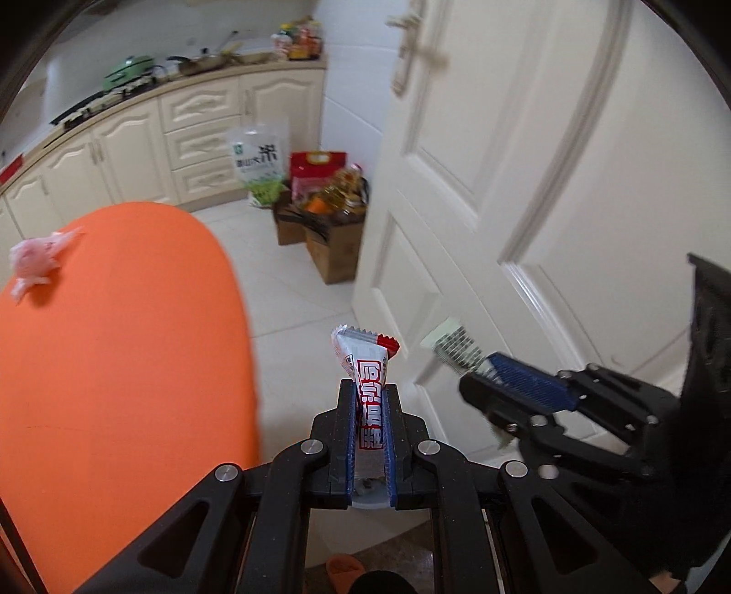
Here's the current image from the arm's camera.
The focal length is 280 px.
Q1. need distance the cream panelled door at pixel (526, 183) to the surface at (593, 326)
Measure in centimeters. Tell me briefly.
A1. ~22.4 cm

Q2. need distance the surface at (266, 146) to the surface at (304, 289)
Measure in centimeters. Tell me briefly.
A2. ~82.5 cm

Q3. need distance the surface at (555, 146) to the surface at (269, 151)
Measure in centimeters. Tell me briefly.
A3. ~143.4 cm

